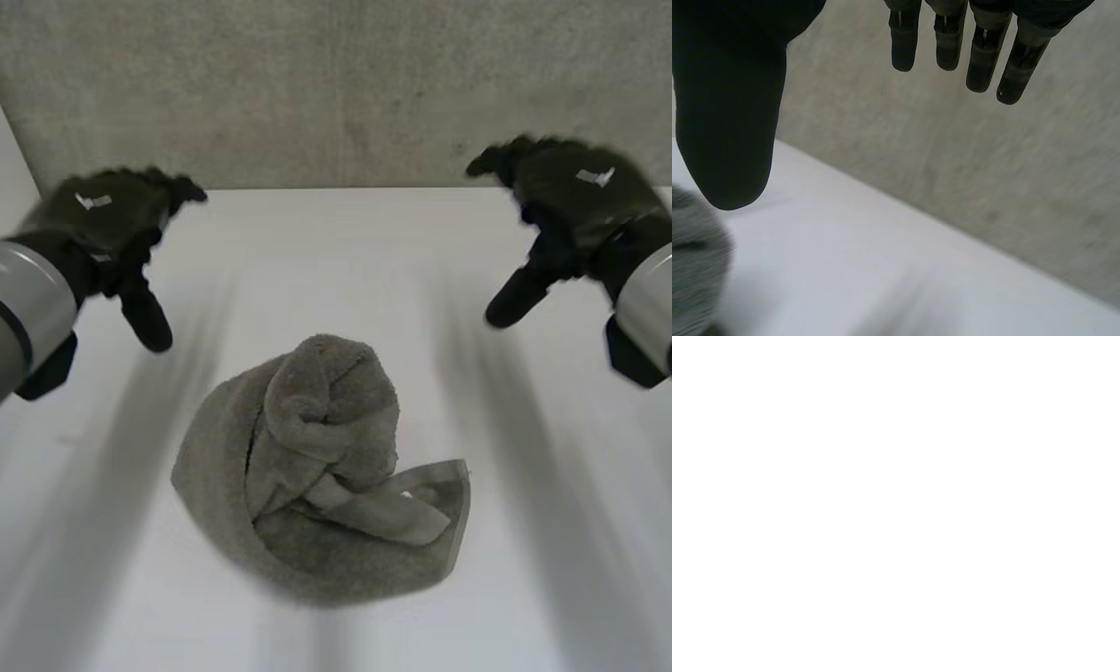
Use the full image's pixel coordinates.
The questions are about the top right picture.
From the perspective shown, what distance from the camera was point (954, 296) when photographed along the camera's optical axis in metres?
0.473

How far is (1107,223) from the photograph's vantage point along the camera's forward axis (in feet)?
1.859

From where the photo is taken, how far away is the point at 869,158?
31.62 inches

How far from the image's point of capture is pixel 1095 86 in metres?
0.549

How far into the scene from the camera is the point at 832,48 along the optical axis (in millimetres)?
818

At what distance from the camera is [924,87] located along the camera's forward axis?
0.708 meters

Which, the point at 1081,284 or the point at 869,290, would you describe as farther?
the point at 1081,284

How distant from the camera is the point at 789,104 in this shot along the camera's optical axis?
36.27 inches

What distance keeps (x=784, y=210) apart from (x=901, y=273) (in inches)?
10.46

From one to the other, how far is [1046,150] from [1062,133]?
0.045 meters

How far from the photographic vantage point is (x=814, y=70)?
860 mm

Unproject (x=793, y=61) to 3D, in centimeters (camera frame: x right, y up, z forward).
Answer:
(-32.6, 34.1, 89.4)

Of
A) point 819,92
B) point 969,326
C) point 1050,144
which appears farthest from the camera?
point 819,92

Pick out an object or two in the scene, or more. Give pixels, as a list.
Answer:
- towel (693, 266)

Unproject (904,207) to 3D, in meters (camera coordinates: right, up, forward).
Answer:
(0.028, -0.111, 0.735)

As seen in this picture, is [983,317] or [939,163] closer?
[983,317]

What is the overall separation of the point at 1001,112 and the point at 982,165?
12.8cm

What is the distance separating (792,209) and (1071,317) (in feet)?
1.892
